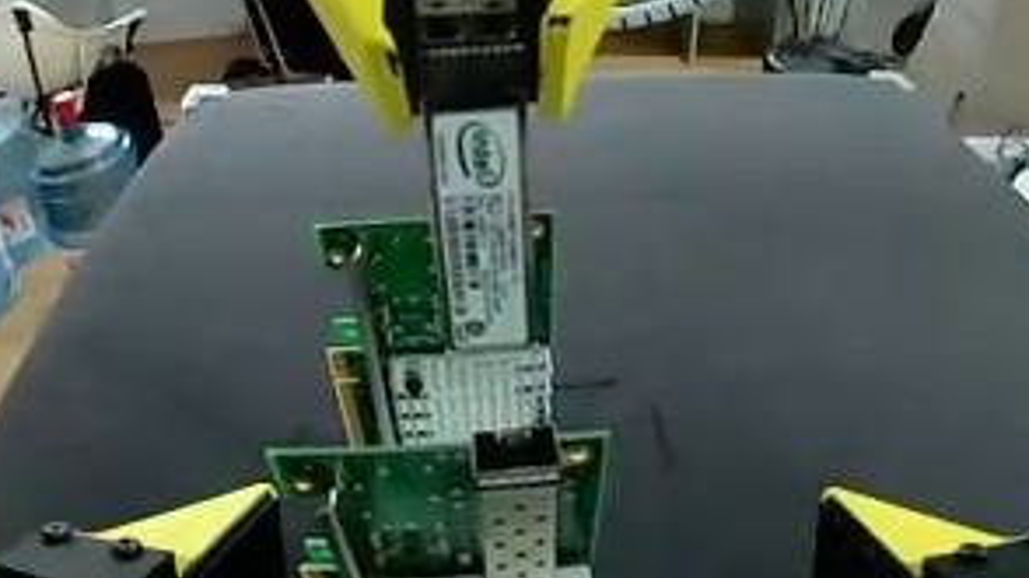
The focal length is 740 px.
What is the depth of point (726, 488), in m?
0.30
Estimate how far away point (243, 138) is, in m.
0.56
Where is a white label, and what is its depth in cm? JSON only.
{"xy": [477, 145], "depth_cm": 12.5}
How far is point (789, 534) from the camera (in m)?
0.28
